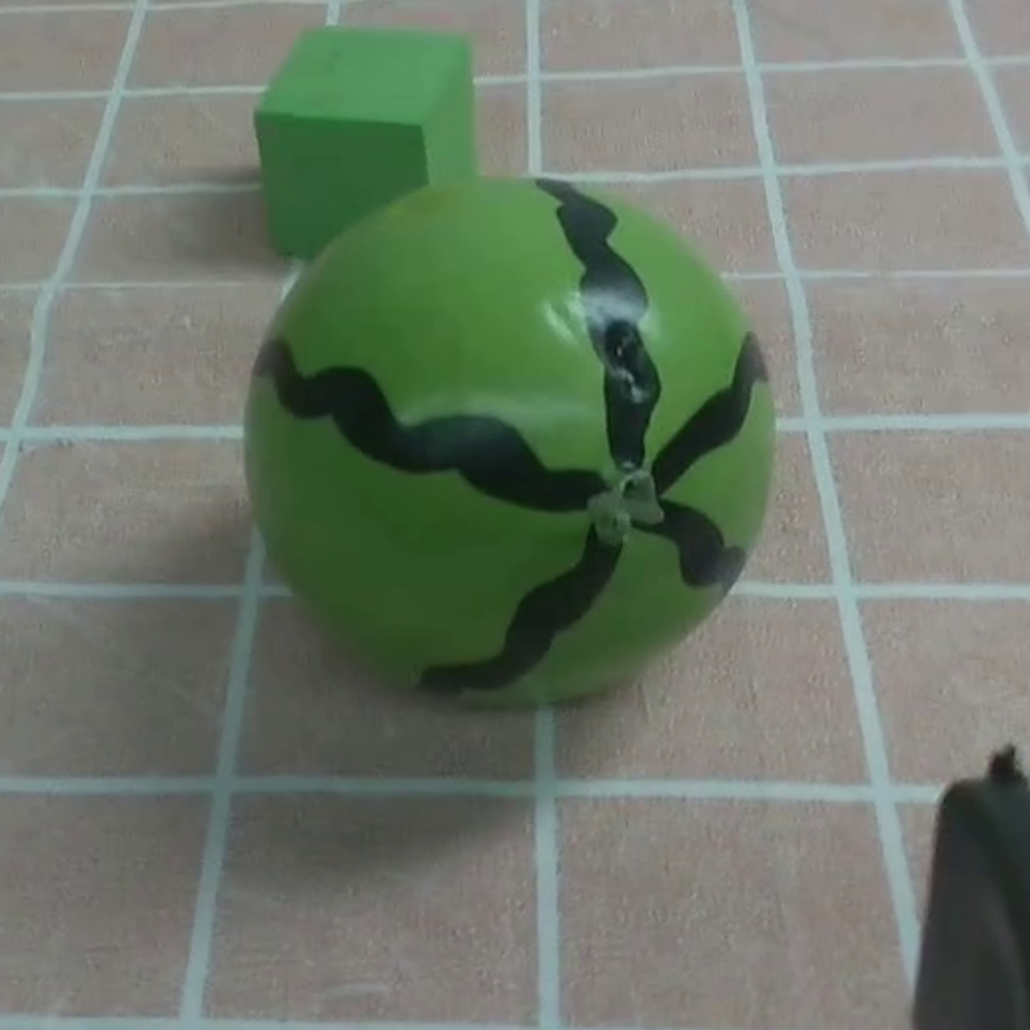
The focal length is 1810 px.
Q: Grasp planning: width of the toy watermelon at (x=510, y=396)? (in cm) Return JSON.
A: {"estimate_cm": 7.1}
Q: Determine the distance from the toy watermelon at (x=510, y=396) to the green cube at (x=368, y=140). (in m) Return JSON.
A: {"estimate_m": 0.125}
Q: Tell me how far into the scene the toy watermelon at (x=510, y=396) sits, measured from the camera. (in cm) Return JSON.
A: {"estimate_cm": 22.5}
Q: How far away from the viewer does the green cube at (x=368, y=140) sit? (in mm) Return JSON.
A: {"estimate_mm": 337}
